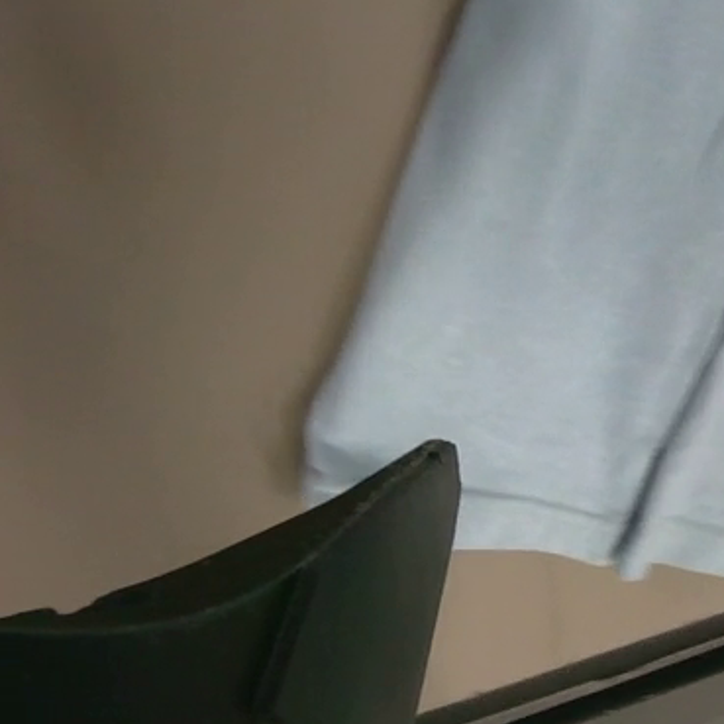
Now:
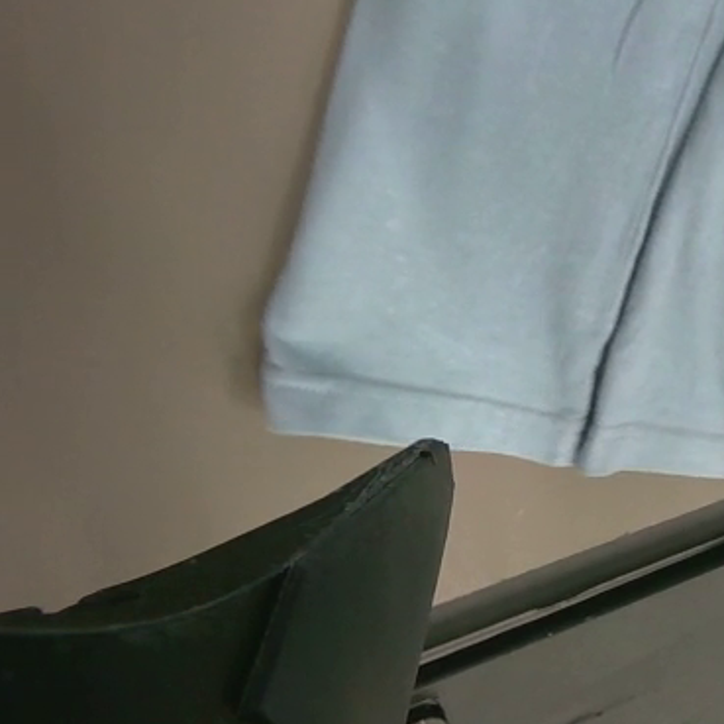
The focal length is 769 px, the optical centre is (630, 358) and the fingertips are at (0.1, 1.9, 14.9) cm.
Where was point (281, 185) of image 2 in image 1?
[335, 294]
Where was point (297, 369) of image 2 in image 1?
[338, 473]
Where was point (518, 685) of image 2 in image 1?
out of view
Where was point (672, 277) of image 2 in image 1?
out of view
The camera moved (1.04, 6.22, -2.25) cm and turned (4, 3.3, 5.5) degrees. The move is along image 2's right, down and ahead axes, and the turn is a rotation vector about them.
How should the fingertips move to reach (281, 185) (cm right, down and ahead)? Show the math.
Match in image 1: (335, 294)
Lens distortion: small
Without the rotation = (335, 294) rotated by (-4, -3.3, -5.5) degrees = (281, 378)
Parallax in y = 378 - 185 = 193 px
Pixels from centre = 378 - 358 = 20 px
Depth = (focal length × move down - pixels from centre × move ahead) / parallax = (769 × 6.22 - 20 × (-2.25)) / 193 = (4783.18 - (-45)) / 193 = 4828.18 / 193 = 25.0 cm
Right of the camera = (x - centre x) × depth / focal length = (281 - 630) × 25.0 / 769 = -11.3 cm
Down from the camera = (y - centre y) × depth / focal length = (185 - 358) × 25.0 / 769 = -5.6 cm
Offset = (right, down, depth) - fingertips = (-11.3, -5.6, 25.0) - (0.1, 1.9, 14.9) = (-11.4, -7.5, 10.1) cm
Between the fingers? no
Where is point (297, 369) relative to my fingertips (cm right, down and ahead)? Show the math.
Match in image 1: (338, 473)
Lens distortion: small
Without the rotation = (338, 473) rotated by (-4, -3.3, -5.5) degrees = (297, 563)
Parallax in y = 563 - 369 = 194 px
Pixels from centre = 563 - 358 = 205 px
Depth = (focal length × move down - pixels from centre × move ahead) / parallax = (769 × 6.22 - 205 × (-2.25)) / 194 = (4783.18 - (-461.25)) / 194 = 5244.43 / 194 = 27.0 cm
Right of the camera = (x - centre x) × depth / focal length = (297 - 630) × 27.0 / 769 = -11.7 cm
Down from the camera = (y - centre y) × depth / focal length = (369 - 358) × 27.0 / 769 = 0.4 cm
Offset = (right, down, depth) - fingertips = (-11.7, 0.4, 27.0) - (0.1, 1.9, 14.9) = (-11.8, -1.5, 12.1) cm
Between the fingers? no
